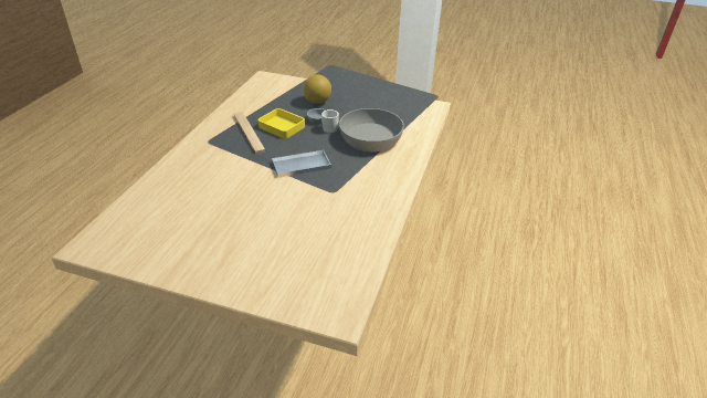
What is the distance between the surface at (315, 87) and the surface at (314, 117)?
0.077 m.
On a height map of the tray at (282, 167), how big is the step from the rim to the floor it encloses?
0.008 m.
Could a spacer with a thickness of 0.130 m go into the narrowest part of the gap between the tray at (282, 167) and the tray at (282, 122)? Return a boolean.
False
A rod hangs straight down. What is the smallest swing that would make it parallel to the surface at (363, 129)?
89 degrees.
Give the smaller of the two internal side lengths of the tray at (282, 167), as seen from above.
0.055 m.
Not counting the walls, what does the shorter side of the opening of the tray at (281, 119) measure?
0.069 m.
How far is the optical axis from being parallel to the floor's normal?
52 degrees.
